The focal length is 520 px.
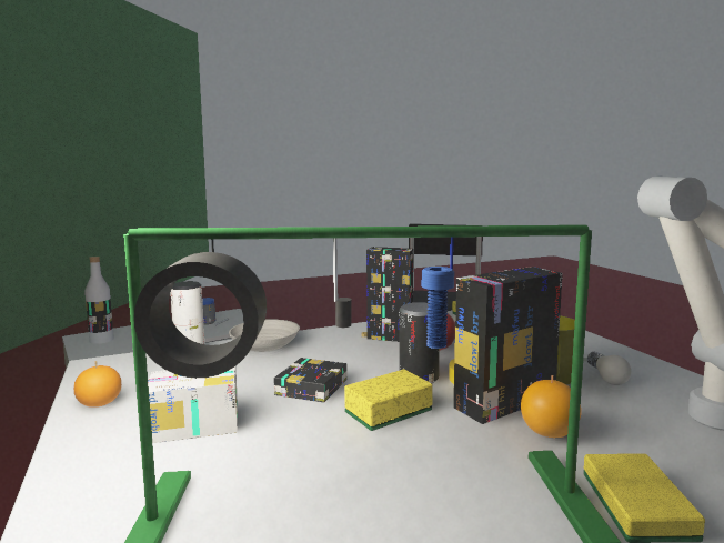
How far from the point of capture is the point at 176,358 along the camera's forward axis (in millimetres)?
456

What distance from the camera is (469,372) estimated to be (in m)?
0.729

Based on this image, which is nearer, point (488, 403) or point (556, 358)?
point (488, 403)

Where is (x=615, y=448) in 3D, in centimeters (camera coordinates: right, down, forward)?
(32.0, 22.3, 65.2)

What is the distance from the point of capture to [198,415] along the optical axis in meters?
0.698

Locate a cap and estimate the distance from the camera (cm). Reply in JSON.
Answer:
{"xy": [343, 312], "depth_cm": 49.6}

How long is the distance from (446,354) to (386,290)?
171mm

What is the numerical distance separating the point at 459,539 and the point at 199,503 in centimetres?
27.1

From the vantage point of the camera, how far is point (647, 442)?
0.663 m

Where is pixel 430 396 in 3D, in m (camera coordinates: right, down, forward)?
(0.099, 0.181, 0.756)

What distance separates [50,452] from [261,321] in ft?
1.319

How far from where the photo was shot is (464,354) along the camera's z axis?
0.733 metres

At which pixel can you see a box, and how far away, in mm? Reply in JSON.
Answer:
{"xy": [192, 405], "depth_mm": 694}

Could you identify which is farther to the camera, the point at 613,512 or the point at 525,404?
the point at 525,404

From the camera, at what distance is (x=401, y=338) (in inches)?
33.34

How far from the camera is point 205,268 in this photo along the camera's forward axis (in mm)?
438

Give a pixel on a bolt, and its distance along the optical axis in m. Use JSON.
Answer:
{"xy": [438, 303], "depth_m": 0.494}

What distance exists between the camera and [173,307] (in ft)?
3.158

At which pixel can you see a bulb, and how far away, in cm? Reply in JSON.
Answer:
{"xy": [611, 368], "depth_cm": 81.5}

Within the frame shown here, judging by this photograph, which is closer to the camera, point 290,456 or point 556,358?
point 290,456

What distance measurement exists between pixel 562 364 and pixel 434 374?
0.205 m
